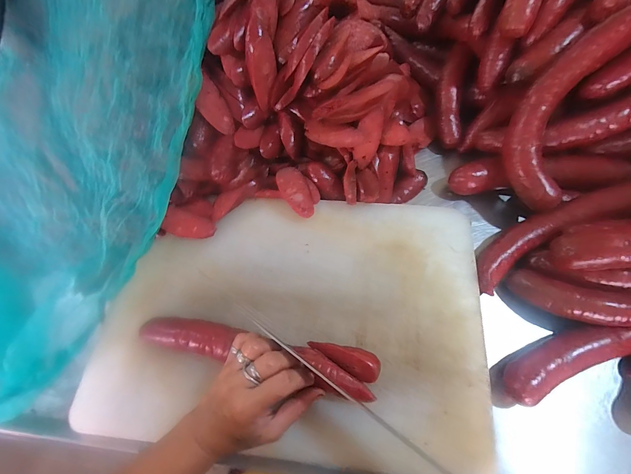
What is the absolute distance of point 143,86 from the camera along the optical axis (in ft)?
1.18

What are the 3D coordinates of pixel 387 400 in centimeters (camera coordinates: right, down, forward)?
(7.5, 16.8, 31.7)

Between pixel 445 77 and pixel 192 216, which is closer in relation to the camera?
pixel 192 216

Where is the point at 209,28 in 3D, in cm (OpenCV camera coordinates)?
(-13.6, -26.6, 39.3)

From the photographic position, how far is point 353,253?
380 mm

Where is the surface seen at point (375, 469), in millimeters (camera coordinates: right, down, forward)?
(58, 224, 297)

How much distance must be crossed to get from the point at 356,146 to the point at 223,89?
190 mm

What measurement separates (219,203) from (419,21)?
42.0 centimetres

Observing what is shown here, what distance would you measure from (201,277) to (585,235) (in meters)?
0.43

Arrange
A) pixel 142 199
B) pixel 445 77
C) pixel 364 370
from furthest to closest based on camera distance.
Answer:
pixel 445 77
pixel 142 199
pixel 364 370

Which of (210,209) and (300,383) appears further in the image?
(210,209)

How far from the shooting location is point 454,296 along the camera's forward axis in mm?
350

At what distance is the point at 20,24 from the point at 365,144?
17.40 inches

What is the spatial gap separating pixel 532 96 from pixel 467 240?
0.606ft

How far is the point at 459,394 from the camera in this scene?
1.031ft

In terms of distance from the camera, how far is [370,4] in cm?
55.1

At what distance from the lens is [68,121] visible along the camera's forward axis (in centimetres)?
36.8

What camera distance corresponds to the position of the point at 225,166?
392mm

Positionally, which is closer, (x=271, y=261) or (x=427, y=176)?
(x=271, y=261)

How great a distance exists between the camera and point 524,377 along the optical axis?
31.0cm

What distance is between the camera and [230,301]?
367 mm

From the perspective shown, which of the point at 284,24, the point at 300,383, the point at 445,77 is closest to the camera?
the point at 300,383

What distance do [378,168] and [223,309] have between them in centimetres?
27.3
